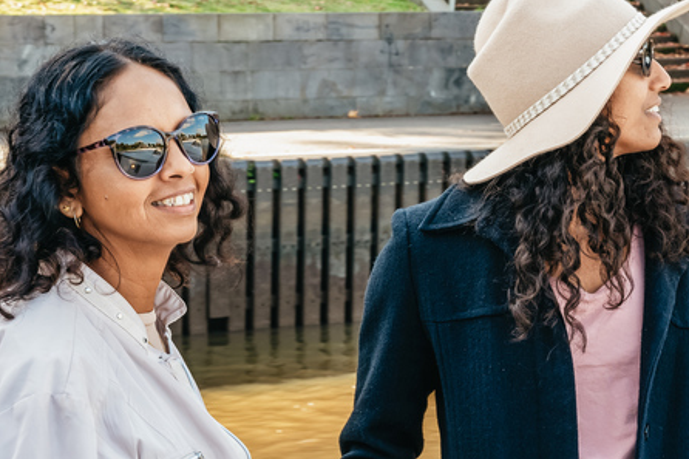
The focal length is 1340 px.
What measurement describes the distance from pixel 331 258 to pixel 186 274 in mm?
8333

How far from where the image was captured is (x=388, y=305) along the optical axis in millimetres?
2016

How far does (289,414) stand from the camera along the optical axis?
847 cm

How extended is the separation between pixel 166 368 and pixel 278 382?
7461 mm

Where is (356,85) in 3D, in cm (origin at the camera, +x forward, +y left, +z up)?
(1503, -13, 161)

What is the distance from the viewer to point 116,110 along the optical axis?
186 cm

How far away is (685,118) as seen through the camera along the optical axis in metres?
14.2

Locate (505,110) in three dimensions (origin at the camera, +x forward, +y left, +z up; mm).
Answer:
(2067, -250, 184)

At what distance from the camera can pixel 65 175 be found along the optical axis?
186cm

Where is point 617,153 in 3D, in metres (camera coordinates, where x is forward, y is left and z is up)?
(2.06, -0.42, 0.12)

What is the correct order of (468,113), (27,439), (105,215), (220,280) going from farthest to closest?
(468,113) > (220,280) > (105,215) > (27,439)

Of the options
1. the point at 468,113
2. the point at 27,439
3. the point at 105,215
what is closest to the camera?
the point at 27,439

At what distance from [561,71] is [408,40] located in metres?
13.1

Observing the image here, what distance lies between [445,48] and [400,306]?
13.4 m

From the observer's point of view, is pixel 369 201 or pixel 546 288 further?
pixel 369 201

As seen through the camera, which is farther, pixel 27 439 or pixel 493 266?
pixel 493 266

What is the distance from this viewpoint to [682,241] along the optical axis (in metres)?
1.99

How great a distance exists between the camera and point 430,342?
6.61ft

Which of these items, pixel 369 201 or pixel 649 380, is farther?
pixel 369 201

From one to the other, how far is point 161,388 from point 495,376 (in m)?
0.50

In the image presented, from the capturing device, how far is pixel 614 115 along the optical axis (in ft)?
6.63

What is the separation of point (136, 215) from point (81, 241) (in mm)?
92

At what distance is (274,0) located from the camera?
51.6 ft
